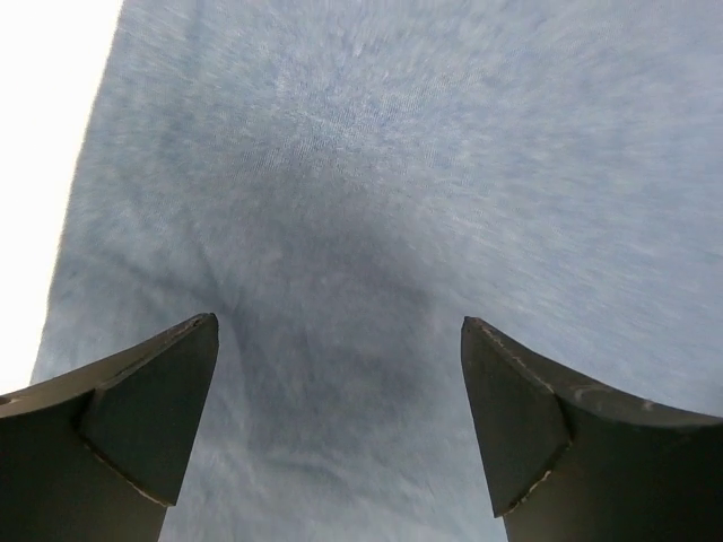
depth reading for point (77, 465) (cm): 8
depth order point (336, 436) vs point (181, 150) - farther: point (336, 436)
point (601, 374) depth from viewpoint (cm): 20
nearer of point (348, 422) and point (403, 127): point (403, 127)
